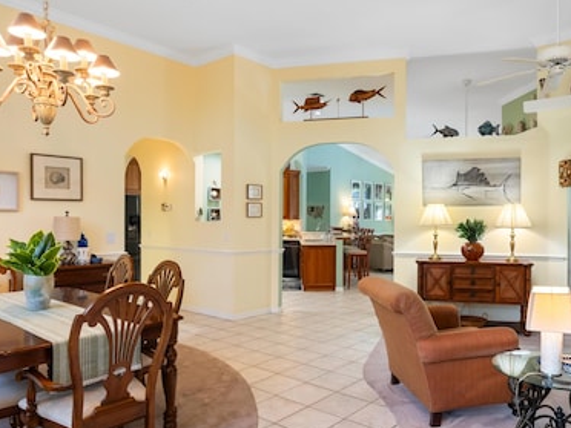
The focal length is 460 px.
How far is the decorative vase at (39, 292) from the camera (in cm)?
289.1
